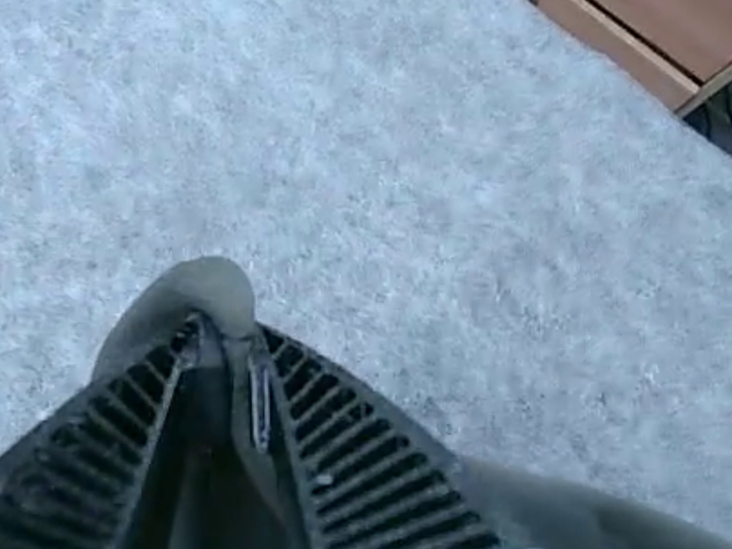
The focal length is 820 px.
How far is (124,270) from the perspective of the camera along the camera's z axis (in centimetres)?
28.4

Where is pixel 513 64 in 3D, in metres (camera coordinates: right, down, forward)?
(0.064, -0.091, 0.361)

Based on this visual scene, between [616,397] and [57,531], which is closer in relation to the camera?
[57,531]

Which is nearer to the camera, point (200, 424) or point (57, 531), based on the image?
point (57, 531)

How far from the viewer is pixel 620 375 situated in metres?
0.319

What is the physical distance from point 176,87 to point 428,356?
0.142m

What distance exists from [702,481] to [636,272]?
7.7 centimetres

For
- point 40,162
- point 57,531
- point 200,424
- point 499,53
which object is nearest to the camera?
point 57,531

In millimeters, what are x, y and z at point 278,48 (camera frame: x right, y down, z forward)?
(-36, -94, 335)

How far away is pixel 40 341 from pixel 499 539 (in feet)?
0.713

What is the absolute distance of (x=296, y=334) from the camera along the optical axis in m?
0.293

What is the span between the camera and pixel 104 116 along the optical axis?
30.5cm

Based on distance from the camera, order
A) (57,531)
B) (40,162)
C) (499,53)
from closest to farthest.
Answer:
(57,531)
(40,162)
(499,53)

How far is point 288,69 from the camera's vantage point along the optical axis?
333mm

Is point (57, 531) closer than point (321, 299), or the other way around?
point (57, 531)

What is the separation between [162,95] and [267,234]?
71mm

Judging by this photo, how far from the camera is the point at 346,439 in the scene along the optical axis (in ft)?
0.334

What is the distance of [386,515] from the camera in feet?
0.300

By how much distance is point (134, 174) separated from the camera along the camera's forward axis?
0.981ft

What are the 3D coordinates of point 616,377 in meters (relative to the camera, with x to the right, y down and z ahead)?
(0.090, 0.037, 0.318)

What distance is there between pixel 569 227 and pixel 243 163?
131 millimetres

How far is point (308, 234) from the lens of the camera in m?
0.308

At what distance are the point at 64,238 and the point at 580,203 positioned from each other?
0.201 meters
